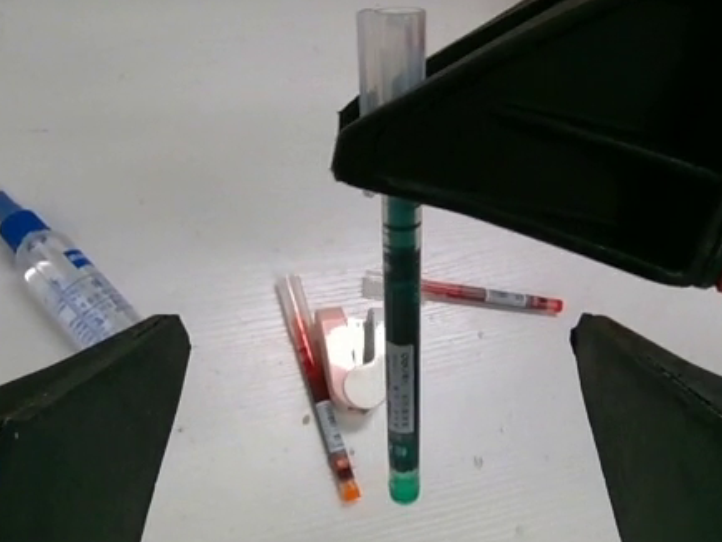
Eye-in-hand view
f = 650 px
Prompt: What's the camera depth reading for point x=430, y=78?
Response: 13.4 cm

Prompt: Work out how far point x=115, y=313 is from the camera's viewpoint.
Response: 36.2 cm

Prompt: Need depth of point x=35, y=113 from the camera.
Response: 42.9 cm

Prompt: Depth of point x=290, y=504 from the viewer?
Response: 36.3 cm

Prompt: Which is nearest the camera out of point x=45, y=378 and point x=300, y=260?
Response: point x=45, y=378

